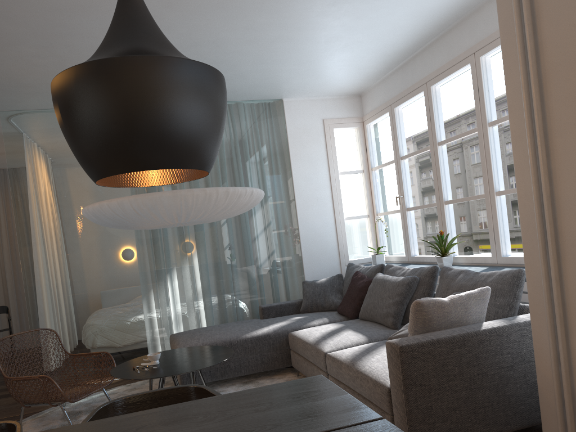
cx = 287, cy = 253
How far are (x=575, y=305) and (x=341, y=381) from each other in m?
1.55

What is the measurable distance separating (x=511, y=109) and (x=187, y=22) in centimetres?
228

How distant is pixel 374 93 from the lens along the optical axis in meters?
5.51

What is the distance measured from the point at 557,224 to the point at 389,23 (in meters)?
2.46

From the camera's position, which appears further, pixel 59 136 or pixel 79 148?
pixel 59 136

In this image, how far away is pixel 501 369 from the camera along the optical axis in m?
2.53

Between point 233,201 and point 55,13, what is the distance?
5.37 ft

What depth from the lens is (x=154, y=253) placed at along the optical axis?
17.1ft

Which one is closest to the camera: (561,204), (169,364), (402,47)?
(561,204)

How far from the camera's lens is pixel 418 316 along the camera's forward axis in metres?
2.57

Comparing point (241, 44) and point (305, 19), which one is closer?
point (305, 19)

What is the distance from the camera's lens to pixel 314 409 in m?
1.57

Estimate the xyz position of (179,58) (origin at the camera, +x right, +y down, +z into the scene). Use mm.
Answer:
(-232, -417, 1065)

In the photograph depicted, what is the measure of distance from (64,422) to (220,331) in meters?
1.47

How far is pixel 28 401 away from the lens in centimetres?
378

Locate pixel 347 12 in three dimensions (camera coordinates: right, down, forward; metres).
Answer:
(0.43, -1.74, 3.58)

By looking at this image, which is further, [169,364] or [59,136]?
[59,136]

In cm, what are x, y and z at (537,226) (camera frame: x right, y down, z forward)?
(108, -12, 215)

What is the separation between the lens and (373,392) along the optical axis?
271 centimetres

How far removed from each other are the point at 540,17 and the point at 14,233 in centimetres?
759

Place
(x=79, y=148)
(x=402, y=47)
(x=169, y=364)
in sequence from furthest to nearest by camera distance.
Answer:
(x=402, y=47) → (x=169, y=364) → (x=79, y=148)

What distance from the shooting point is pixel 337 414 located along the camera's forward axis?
1.51m

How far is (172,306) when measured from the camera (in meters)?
5.25
